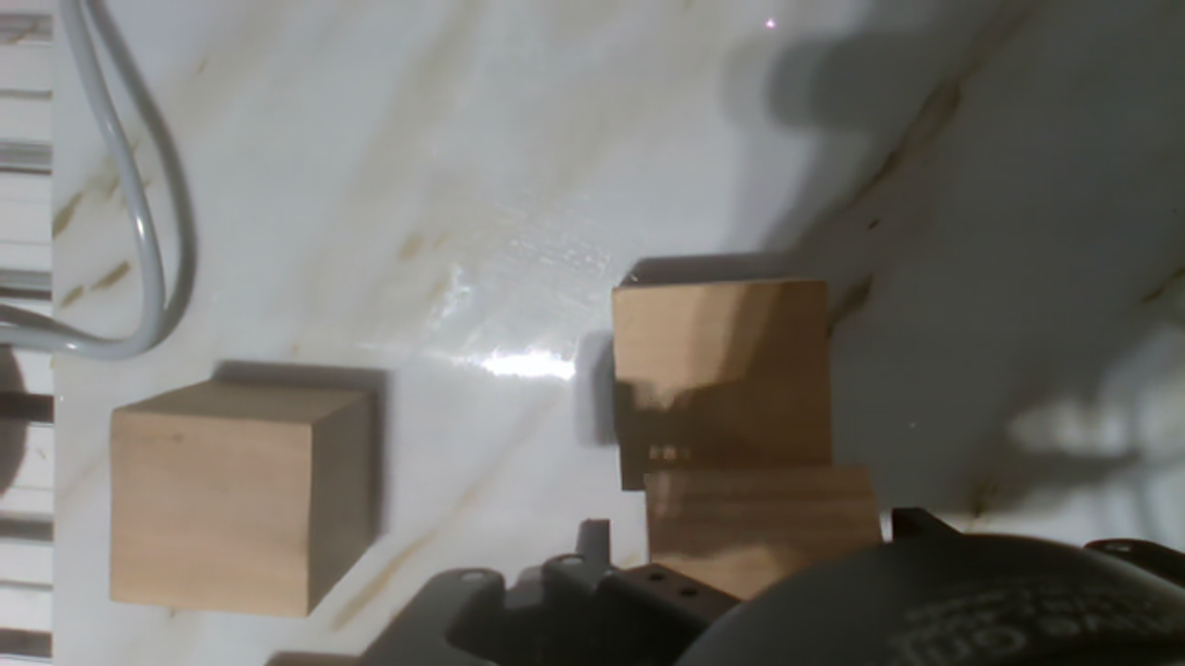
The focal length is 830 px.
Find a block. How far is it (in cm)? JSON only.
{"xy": [245, 489], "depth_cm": 24.5}
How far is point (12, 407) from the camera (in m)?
0.308
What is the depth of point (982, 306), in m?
0.286
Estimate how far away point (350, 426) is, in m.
0.277
